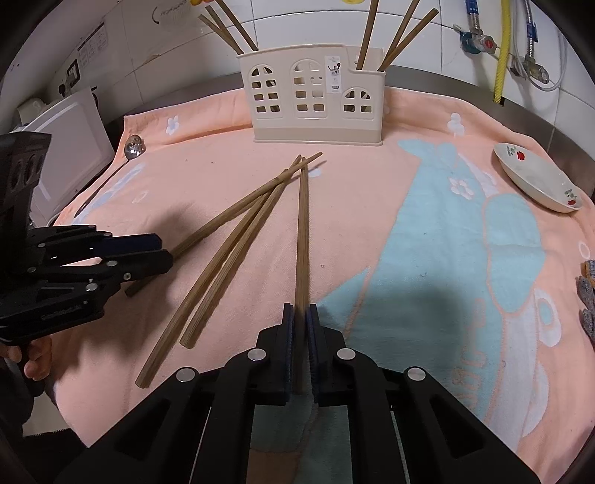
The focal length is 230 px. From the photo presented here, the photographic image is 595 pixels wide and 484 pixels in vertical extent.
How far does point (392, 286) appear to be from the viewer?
135 millimetres

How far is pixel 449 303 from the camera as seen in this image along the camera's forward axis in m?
0.120

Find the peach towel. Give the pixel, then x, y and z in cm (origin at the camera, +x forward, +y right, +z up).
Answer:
[372,231], at (16.9, 5.8, 1.7)

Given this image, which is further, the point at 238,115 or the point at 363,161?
the point at 238,115

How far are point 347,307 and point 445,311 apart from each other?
0.208 ft

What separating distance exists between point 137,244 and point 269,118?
0.818 ft

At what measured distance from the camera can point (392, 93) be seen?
0.931 feet

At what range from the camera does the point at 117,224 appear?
0.723 ft

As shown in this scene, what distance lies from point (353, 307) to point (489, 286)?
10.7 centimetres

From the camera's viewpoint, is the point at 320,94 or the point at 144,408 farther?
the point at 320,94

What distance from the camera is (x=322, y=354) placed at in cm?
7.7

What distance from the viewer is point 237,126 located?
36.6 cm

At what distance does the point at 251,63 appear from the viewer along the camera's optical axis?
219 millimetres

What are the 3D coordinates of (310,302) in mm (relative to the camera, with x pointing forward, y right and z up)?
(134, 8, -29)

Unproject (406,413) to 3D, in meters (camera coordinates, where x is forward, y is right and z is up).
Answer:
(0.051, 0.033, -0.049)

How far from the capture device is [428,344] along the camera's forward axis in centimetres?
10.6

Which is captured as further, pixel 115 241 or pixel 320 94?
pixel 320 94

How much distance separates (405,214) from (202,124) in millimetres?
403
